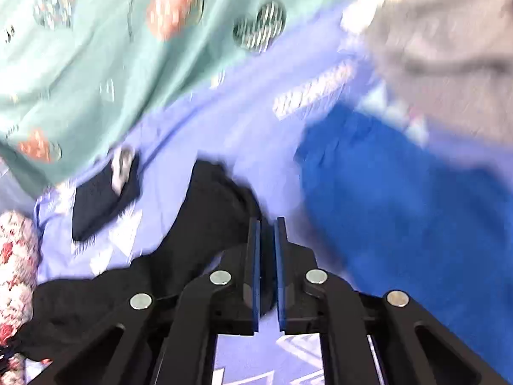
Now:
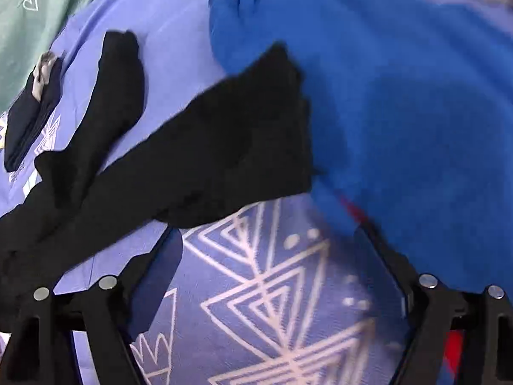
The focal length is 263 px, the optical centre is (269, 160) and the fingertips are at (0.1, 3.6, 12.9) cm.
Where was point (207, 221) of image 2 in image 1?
[298, 331]
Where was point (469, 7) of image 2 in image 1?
[489, 167]
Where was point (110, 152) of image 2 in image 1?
[206, 265]
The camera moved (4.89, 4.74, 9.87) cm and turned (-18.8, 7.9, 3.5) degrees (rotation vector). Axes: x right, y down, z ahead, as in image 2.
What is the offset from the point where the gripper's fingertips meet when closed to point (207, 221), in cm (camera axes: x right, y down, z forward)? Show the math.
Match in image 1: (298, 331)
Lens distortion: too large to triangulate
Estimated depth ≈ 17.7 cm
Right of the camera ≈ -4.4 cm
Down from the camera ≈ 4.3 cm
From the fingertips = (right, down, depth) - fingertips = (-4.4, 4.3, 17.7) - (0.1, 3.6, 12.9) = (-4.5, 0.7, 4.8) cm
Between the fingers? no
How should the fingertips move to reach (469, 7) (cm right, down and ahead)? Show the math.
Match in image 1: (489, 167)
Lens distortion: too large to triangulate
Estimated depth ≈ 14.2 cm
Right of the camera ≈ 16.7 cm
Down from the camera ≈ -12.7 cm
From the fingertips = (right, down, depth) - fingertips = (16.7, -12.7, 14.2) - (0.1, 3.6, 12.9) = (16.6, -16.3, 1.3) cm
Between the fingers? no
